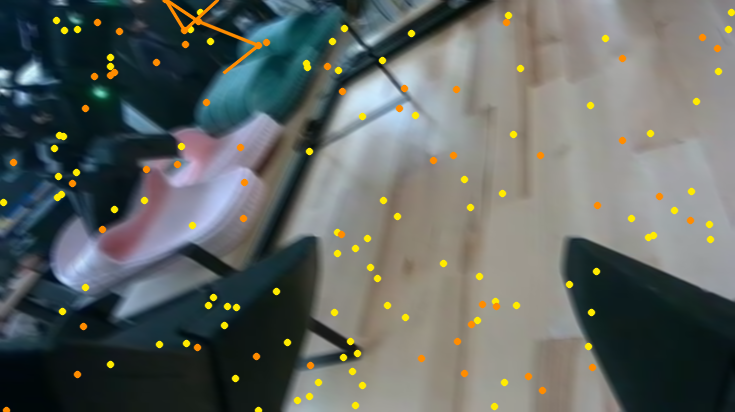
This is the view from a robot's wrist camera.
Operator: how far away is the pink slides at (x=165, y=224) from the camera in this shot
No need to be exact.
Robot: Its depth is about 342 millimetres.
